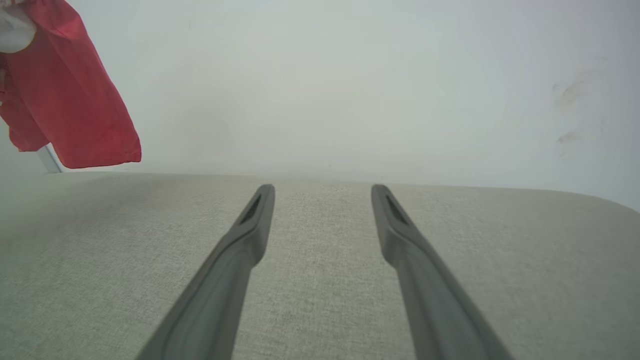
Q1. does the pale wall at 350,75 sit further than 20cm away from the lens
Return a boolean.
A1. true

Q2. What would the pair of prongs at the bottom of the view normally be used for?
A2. Gripping and picking things up

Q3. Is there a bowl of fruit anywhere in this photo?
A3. No, there isn't.

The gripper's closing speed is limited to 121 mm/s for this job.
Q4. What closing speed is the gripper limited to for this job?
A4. The gripper's closing speed is limited to 121 mm/s.

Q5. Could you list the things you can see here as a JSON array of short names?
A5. ["red cloth-like item", "grey gripper fingers", "pale wall", "grey textured surface"]

Q6. How far are the pale wall at 350,75 and the point at 522,33 from each other?
A6. about 30.5cm

